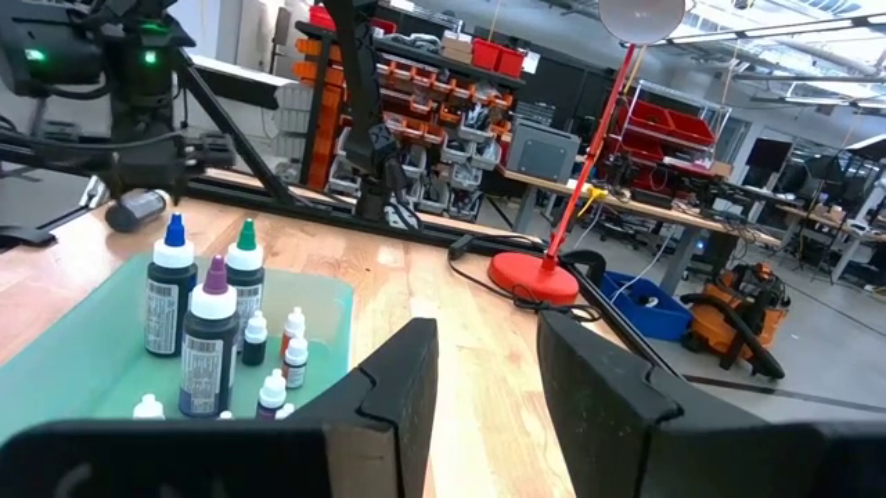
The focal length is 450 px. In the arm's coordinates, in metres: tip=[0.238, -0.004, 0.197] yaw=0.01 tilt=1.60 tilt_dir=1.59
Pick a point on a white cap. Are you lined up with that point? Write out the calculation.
White cap: pixel (272, 394)
Where the gripper would land if it went straight down: below the image
Offset right in the image: about -0.094 m
Offset up in the image: about 0.166 m
Image right, in the arm's axes = (cos(yaw), sin(yaw)) = (cos(0.01), sin(0.01)) = (1.000, 0.010)
Image up, in the arm's axes = (-sin(yaw), cos(yaw)) = (-0.010, 1.000)
Move = offset right * image right + offset up * image up = -0.094 * (1.000, 0.010) + 0.166 * (-0.010, 1.000) = (-0.096, 0.165) m
Target = tip + move = (0.238, -0.004) + (-0.096, 0.165) = (0.142, 0.161) m
Length of the move = sqrt((-0.096)^2 + 0.165^2) = 0.191 m
Lined up (within 0.02 m)? 0.191 >= 0.02, so no
